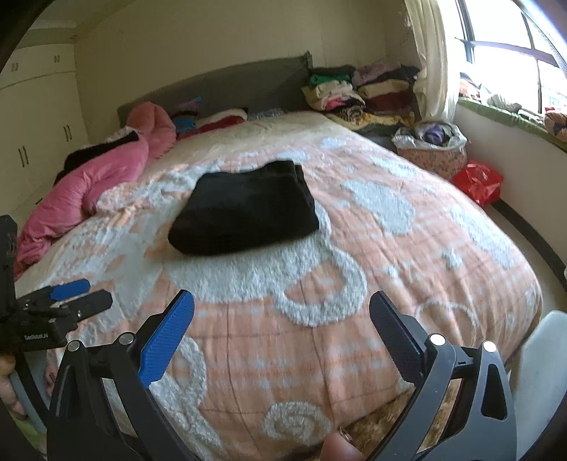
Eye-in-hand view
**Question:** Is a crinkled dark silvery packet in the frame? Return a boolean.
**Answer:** false

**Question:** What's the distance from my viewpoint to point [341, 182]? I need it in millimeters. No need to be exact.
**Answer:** 409 mm

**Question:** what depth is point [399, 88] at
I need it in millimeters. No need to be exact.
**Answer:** 1330 mm

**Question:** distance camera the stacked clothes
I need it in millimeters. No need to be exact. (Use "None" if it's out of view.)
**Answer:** 1335 mm

